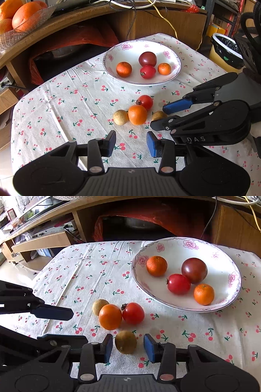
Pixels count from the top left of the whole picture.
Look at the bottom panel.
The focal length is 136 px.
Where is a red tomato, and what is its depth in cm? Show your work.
Pixel: (133, 313)
Opposite edges: (124, 308), (142, 320)
Apparent span = √((142 − 124)² + (320 − 308)²) = 22 px
Actual span ≈ 2.8 cm
Distance from the camera = focal length × actual span / apparent span = 136 × 2.8 / 22 = 17.3 cm
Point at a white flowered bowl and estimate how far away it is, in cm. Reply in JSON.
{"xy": [224, 263], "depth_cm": 18.8}
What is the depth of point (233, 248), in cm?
22.7
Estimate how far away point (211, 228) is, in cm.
32.1
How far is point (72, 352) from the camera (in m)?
0.086
